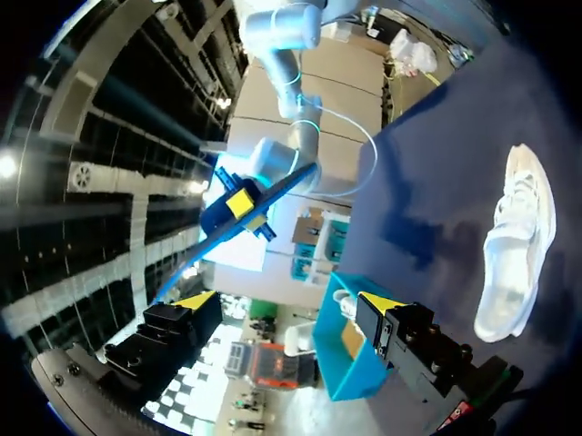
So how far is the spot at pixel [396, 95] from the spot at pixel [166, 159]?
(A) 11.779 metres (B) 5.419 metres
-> (B) 5.419 metres
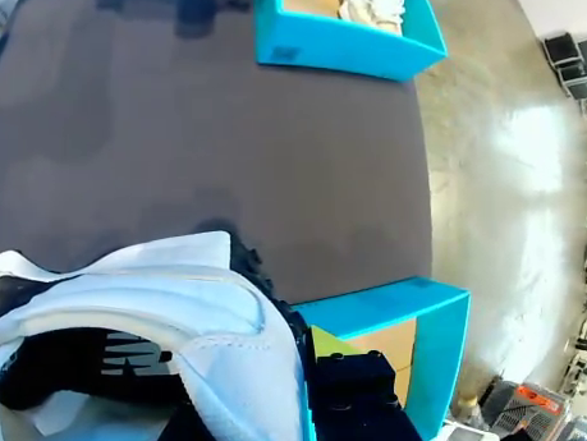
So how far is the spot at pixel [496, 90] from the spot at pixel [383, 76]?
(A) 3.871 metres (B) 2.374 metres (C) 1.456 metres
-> (B) 2.374 metres
